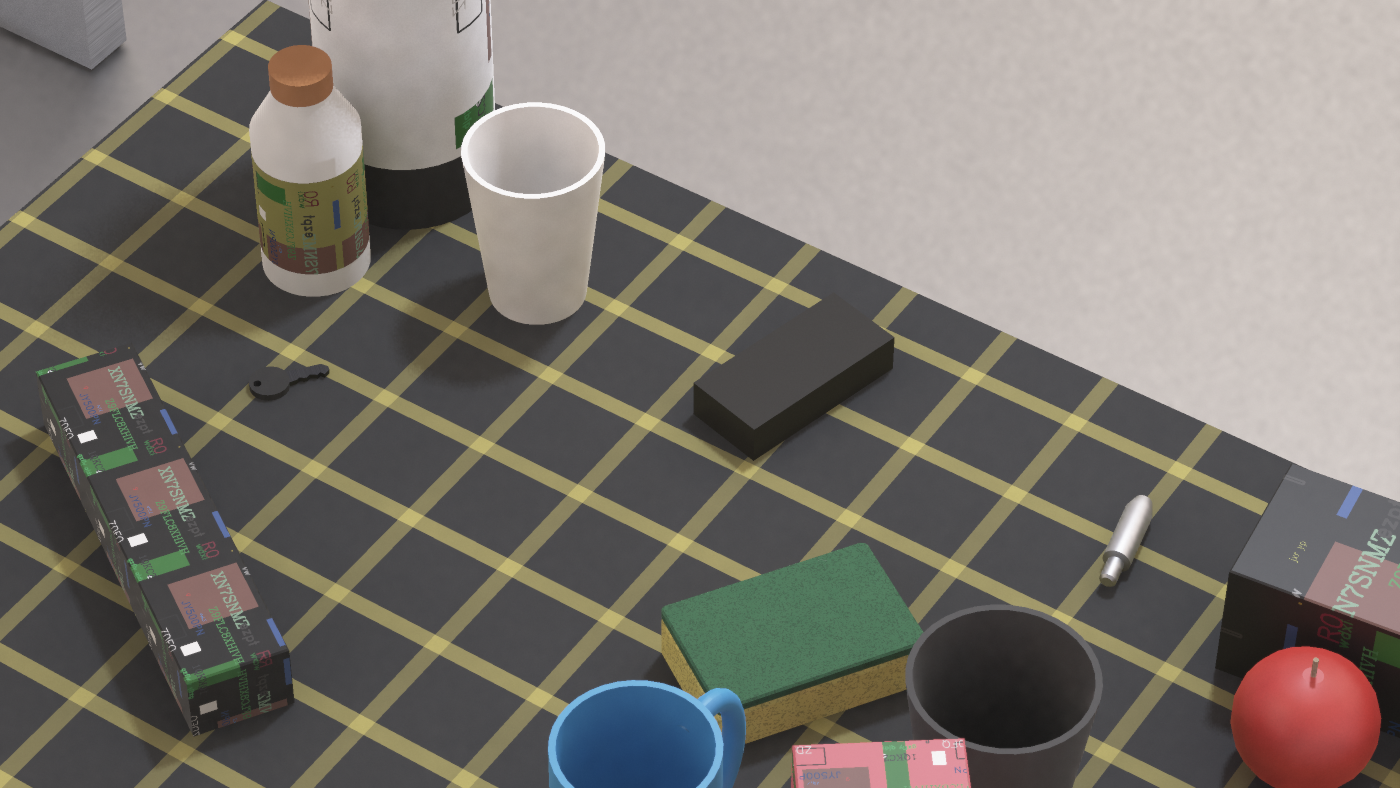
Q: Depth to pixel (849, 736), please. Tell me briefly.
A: Roughly 5.8 ft.
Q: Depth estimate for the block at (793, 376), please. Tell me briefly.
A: It's roughly 6.2 ft from the lens.
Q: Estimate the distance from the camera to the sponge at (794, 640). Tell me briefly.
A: Looks like 5.8 ft.
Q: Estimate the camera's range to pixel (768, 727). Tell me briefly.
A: Depth: 5.8 ft.
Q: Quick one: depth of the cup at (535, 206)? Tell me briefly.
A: 6.2 ft, roughly.
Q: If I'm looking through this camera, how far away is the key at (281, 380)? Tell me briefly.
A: Estimated at 6.3 ft.
